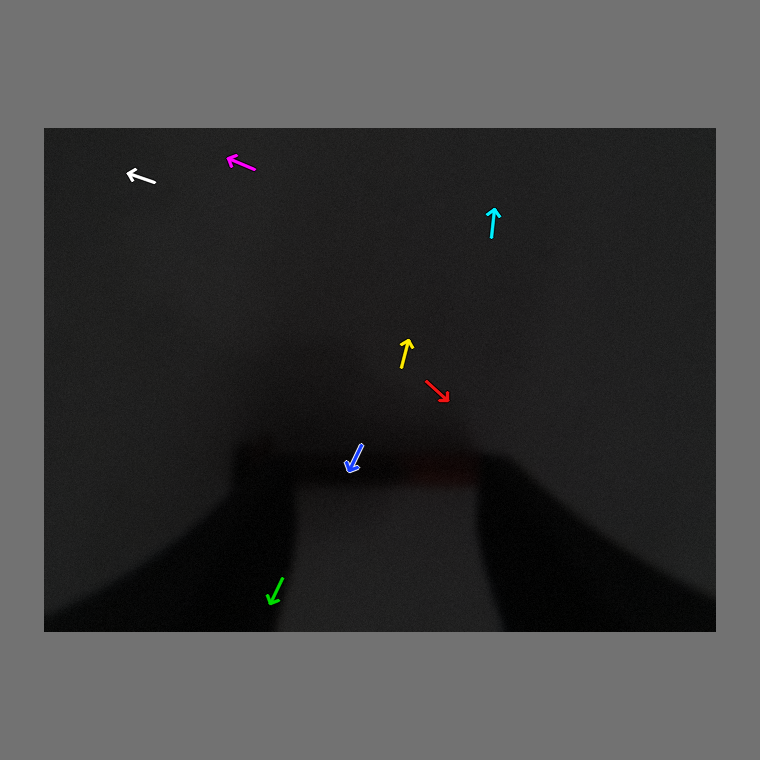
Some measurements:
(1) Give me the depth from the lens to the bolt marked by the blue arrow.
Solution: Somewhere near 15 centimeters.
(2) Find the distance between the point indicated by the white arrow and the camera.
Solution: I'd estimate 17 centimeters.
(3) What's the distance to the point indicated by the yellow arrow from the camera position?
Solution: I'd estimate 17 centimeters.
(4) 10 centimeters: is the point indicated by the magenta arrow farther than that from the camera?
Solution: Yes.
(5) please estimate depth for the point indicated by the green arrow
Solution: It's roughly 10 centimeters from the lens.
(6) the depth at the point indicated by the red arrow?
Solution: The camera is 17 centimeters from the point indicated by the red arrow.
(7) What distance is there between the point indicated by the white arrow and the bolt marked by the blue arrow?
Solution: I get 12 centimeters.
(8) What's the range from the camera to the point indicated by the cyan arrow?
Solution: Somewhere near 17 centimeters.
